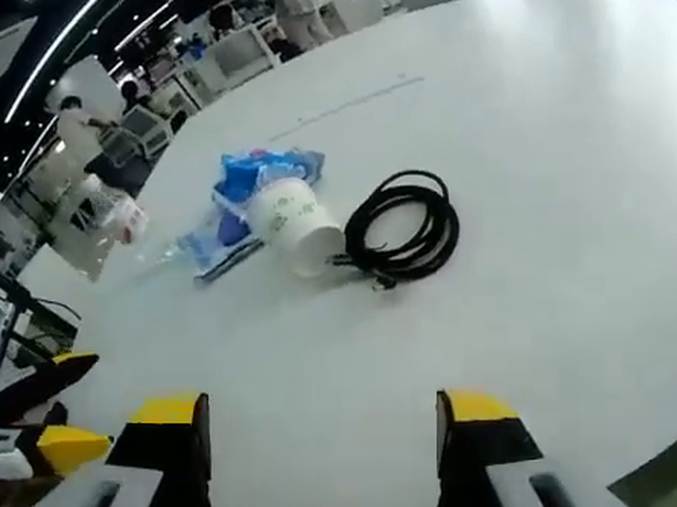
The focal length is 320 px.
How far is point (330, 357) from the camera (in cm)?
23.8
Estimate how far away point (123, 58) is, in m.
2.579
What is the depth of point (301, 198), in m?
0.285
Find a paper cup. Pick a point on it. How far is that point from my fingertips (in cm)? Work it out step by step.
Where the fingertips would meet: at (346, 391), depth ≈ 12.8 cm
Paper cup: at (286, 215), depth ≈ 27.5 cm
Ahead = object depth − fingertip depth = 27.5 − 12.8 = 14.7 cm
Right of the fingertips ≈ -4.0 cm
Down from the fingertips ≈ -9.4 cm
Straight-line distance = √(ahead² + right² + down²) = √(14.7² + (-4.0)² + (-9.4)²) = 17.9 cm
